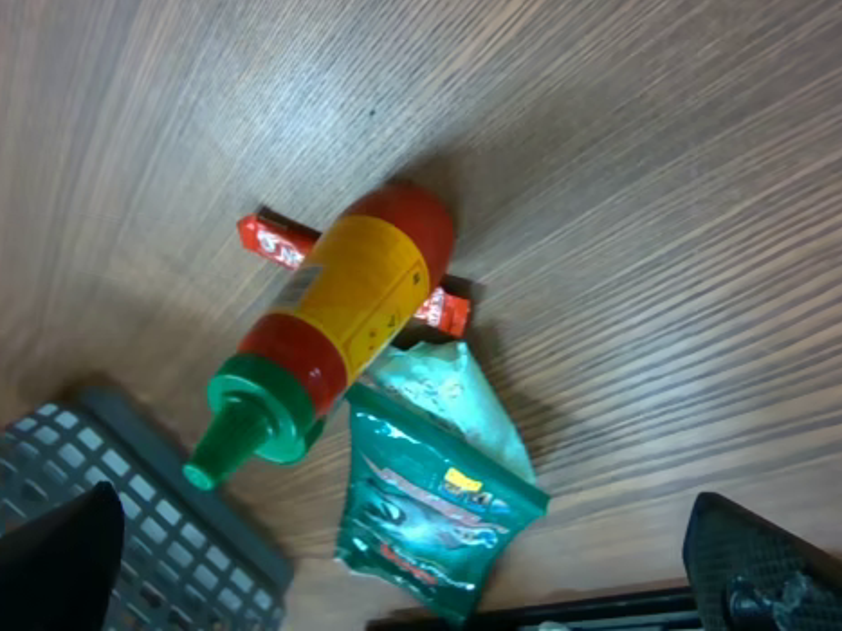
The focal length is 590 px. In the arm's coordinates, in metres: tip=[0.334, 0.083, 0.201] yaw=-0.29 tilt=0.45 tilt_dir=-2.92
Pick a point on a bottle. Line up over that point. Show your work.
Bottle: pixel (370, 271)
Where the gripper would land: (601, 114)
Offset right in the picture ≈ -0.075 m
Offset up in the picture ≈ -0.054 m
Picture right, in the arm's axes = (cos(yaw), sin(yaw)) = (cos(-0.29), sin(-0.29)) = (0.958, -0.286)
Picture up, in the arm's axes = (-sin(yaw), cos(yaw)) = (0.286, 0.958)
Move = offset right × picture right + offset up × picture up = -0.075 × (0.958, -0.286) + (-0.054) × (0.286, 0.958) = (-0.087, -0.030) m
Target = tip + move = (0.334, 0.083) + (-0.087, -0.030) = (0.247, 0.053) m
Distance to move = √((-0.087)² + (-0.030)²) = 0.092 m
Lined up to begin with (within 0.02 m)? 0.092 ≥ 0.02, so no
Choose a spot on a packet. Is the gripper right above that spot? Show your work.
Packet: pixel (439, 505)
Where the gripper would land: (601, 114)
Offset right in the picture ≈ -0.049 m
Offset up in the picture ≈ -0.253 m
Picture right, in the arm's axes = (cos(yaw), sin(yaw)) = (cos(-0.29), sin(-0.29)) = (0.958, -0.286)
Picture up, in the arm's axes = (-sin(yaw), cos(yaw)) = (0.286, 0.958)
Move = offset right × picture right + offset up × picture up = -0.049 × (0.958, -0.286) + (-0.253) × (0.286, 0.958) = (-0.119, -0.228) m
Target = tip + move = (0.334, 0.083) + (-0.119, -0.228) = (0.215, -0.145) m
Distance to move = √((-0.119)² + (-0.228)²) = 0.257 m
Lined up (within 0.02 m)? 0.257 ≥ 0.02, so no
